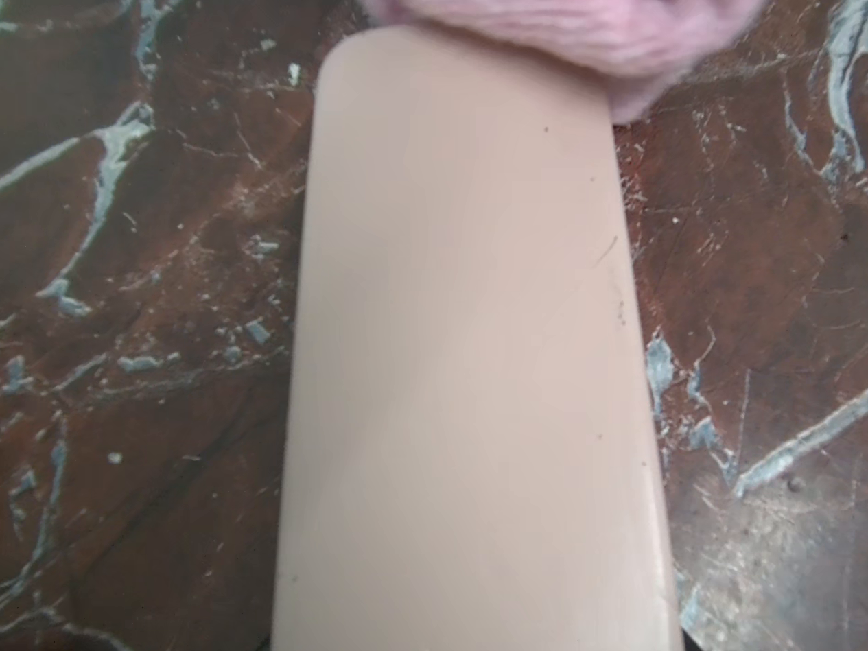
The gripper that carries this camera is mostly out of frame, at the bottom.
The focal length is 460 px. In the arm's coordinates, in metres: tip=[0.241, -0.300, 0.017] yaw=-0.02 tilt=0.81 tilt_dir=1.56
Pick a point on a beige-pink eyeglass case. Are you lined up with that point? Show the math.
Beige-pink eyeglass case: pixel (478, 645)
Going straight down, the gripper lands at: (475, 624)
Offset right in the image ≈ 0.001 m
Offset up in the image ≈ 0.002 m
Image right, in the arm's axes = (cos(yaw), sin(yaw)) = (cos(-0.02), sin(-0.02)) = (1.000, -0.020)
Image up, in the arm's axes = (-sin(yaw), cos(yaw)) = (0.020, 1.000)
Move = offset right × image right + offset up × image up = 0.001 × (1.000, -0.020) + 0.002 × (0.020, 1.000) = (0.001, 0.002) m
Target = tip + move = (0.241, -0.300) + (0.001, 0.002) = (0.242, -0.298) m
Length of the move = √(0.001² + 0.002²) = 0.002 m
Lined up (within 0.02 m)? 0.002 < 0.02, so yes
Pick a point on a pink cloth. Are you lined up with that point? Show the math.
Pink cloth: pixel (634, 20)
Going straight down, the gripper lands at: (475, 624)
Offset right in the image ≈ 0.033 m
Offset up in the image ≈ 0.109 m
Image right, in the arm's axes = (cos(yaw), sin(yaw)) = (cos(-0.02), sin(-0.02)) = (1.000, -0.020)
Image up, in the arm's axes = (-sin(yaw), cos(yaw)) = (0.020, 1.000)
Move = offset right × image right + offset up × image up = 0.033 × (1.000, -0.020) + 0.109 × (0.020, 1.000) = (0.035, 0.108) m
Target = tip + move = (0.241, -0.300) + (0.035, 0.108) = (0.276, -0.192) m
Length of the move = √(0.035² + 0.108²) = 0.114 m
Lined up (within 0.02 m)? 0.114 ≥ 0.02, so no
